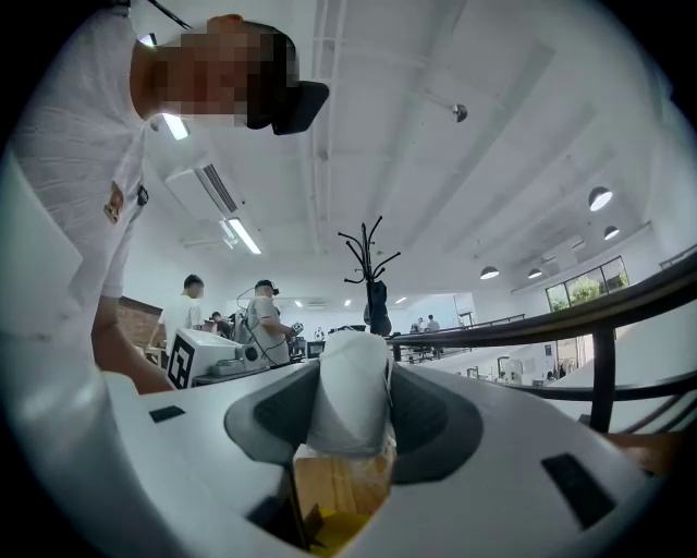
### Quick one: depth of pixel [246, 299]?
4.95 m

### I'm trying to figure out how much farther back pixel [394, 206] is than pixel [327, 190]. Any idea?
0.88 m

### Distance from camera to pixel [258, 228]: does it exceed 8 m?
no

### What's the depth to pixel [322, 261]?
5.51 m

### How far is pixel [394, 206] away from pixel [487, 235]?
3.98 m

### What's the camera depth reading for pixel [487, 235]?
4.90 m

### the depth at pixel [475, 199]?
3.62 m

